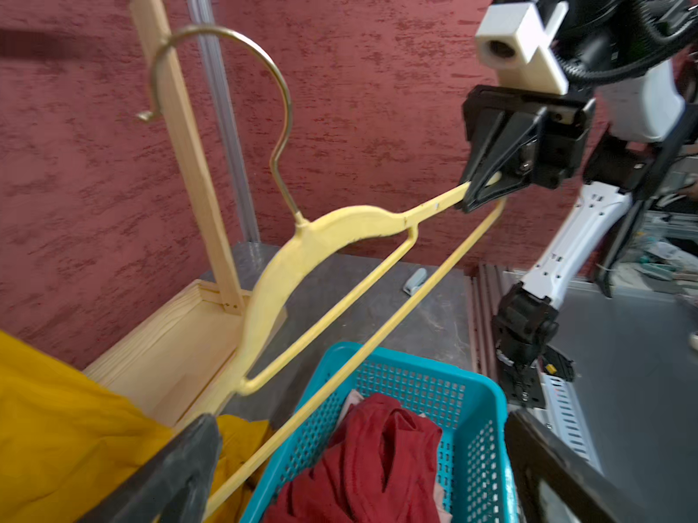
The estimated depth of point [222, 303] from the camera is 709 millimetres.
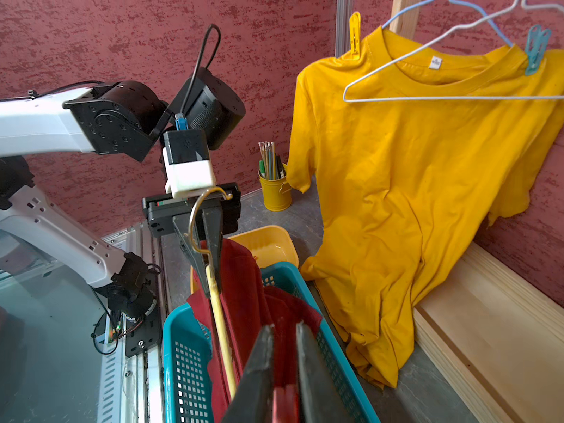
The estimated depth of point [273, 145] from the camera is 693 millimetres.
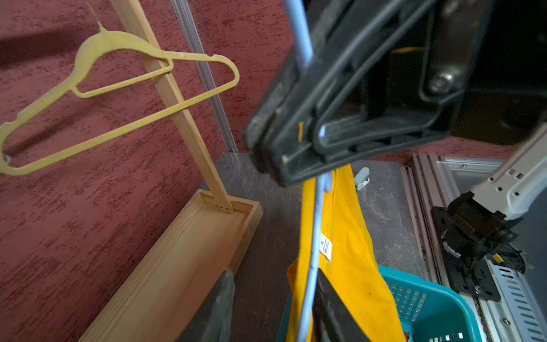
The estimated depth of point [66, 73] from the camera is 375 millimetres.
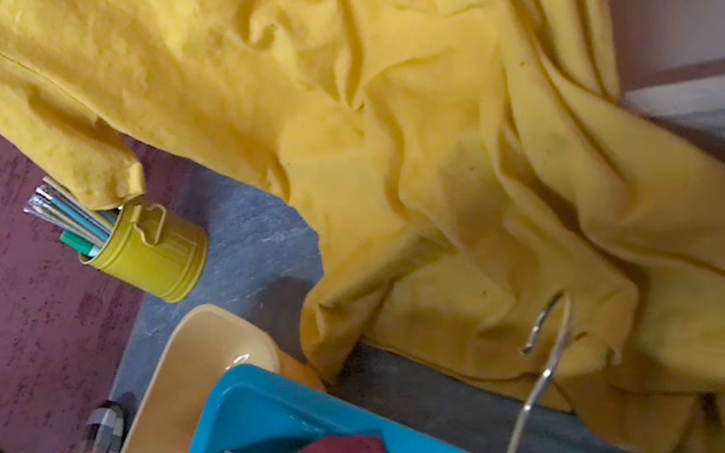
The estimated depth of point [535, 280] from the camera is 355 millimetres.
